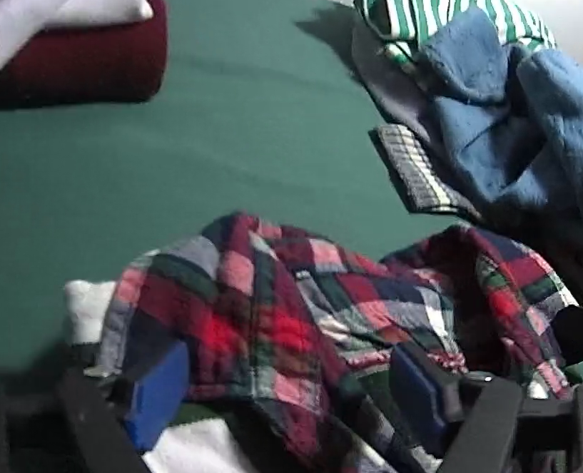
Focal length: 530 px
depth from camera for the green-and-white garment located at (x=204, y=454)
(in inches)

5.7 in or so.

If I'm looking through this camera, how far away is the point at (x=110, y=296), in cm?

Around 16.0 cm.

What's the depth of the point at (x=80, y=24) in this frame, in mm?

252 mm, roughly.

